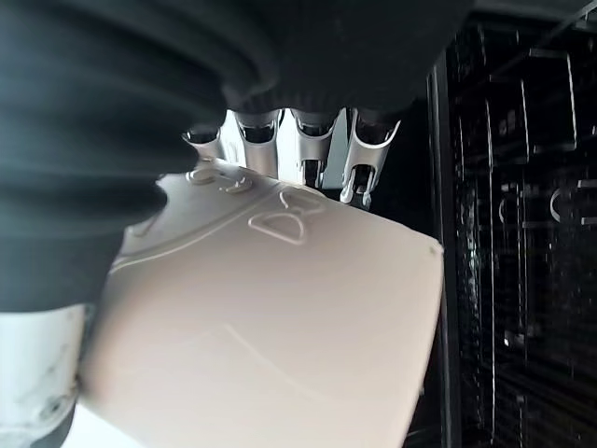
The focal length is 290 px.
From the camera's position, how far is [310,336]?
72 millimetres

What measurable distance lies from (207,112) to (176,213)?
37 millimetres

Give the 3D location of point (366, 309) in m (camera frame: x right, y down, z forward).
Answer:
(0.021, 0.018, 0.076)

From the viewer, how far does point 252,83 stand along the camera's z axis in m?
0.062

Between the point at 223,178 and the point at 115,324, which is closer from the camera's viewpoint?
the point at 115,324

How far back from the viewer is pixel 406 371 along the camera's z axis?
2.79 inches

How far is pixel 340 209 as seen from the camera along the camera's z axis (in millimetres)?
94

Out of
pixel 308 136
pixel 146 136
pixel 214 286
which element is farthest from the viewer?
pixel 308 136

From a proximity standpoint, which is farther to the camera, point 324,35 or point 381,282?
point 381,282

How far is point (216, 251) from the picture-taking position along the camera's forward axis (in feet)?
0.265

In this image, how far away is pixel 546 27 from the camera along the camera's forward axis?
0.805ft

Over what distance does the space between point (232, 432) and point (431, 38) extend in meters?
0.093

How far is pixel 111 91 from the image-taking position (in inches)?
1.81

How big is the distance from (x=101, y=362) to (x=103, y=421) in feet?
0.045

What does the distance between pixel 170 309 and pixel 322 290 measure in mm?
39

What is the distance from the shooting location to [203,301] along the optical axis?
7.4 cm

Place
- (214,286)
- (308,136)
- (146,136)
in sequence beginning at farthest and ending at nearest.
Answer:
(308,136) > (214,286) > (146,136)

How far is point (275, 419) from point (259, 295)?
28 mm

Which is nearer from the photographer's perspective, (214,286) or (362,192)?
(214,286)

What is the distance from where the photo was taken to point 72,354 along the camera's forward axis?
6.5 centimetres

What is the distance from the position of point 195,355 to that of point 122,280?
1.09 inches

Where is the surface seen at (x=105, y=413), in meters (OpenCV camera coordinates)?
(-0.042, 0.041, 0.071)

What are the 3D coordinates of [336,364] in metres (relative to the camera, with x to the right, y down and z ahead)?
(0.012, 0.030, 0.070)
